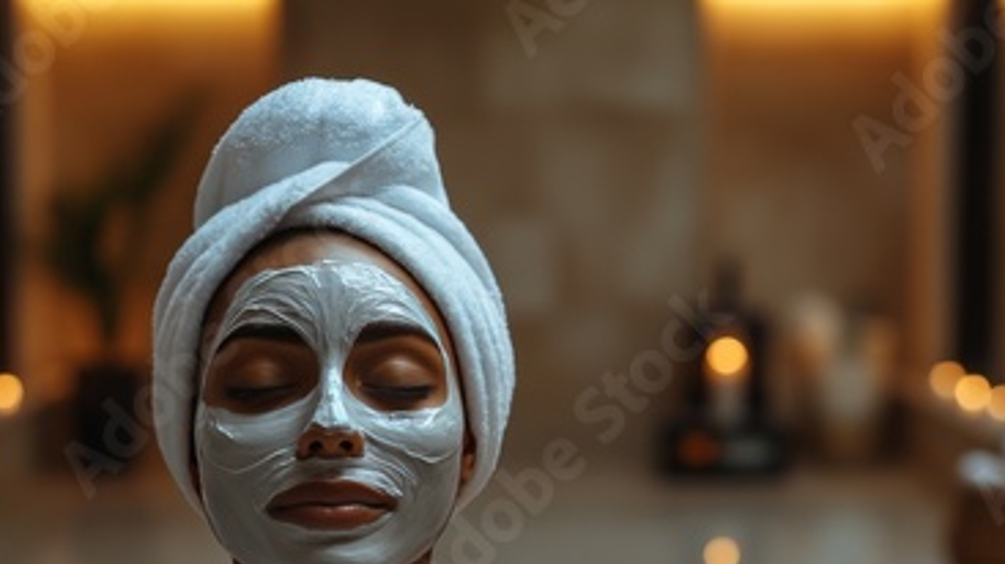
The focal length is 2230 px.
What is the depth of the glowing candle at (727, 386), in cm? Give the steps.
Endpoints: (727, 334), (727, 427)
Physical span: about 39.9 cm
Span in the image = 427 - 334 = 93 px
Distance = focal length * physical span / span in the image = 2230 * 39.9 / 93 = 956.7 cm
